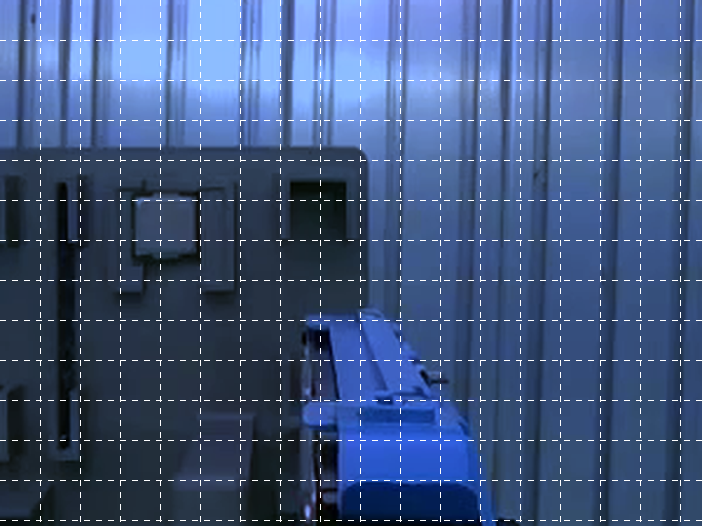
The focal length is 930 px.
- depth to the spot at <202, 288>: 19.0 in
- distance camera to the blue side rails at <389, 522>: 4.9 in
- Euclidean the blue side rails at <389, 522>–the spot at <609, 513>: 17.1 in
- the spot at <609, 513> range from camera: 20.6 in
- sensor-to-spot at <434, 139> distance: 19.9 in
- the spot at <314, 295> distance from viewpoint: 19.5 in
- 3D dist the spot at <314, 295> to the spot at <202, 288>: 2.3 in
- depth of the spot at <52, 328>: 19.1 in
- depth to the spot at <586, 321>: 20.3 in
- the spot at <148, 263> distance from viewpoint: 19.2 in
